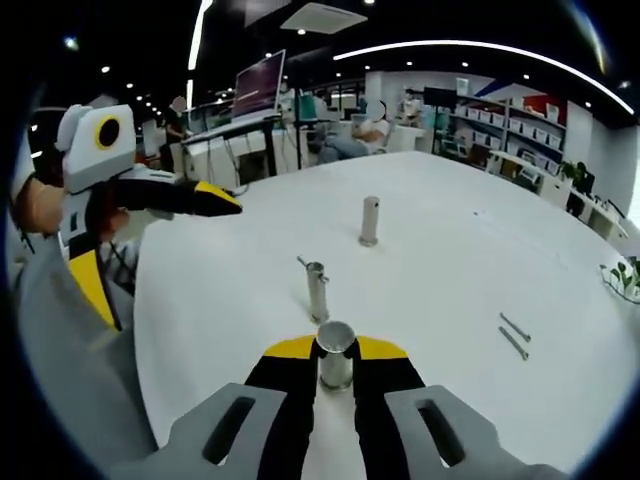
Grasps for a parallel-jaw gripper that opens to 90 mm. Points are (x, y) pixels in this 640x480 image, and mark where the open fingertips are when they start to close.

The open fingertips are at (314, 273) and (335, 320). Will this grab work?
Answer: Yes

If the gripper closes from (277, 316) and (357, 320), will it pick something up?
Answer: No

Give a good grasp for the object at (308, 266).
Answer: [[288, 297], [348, 291]]

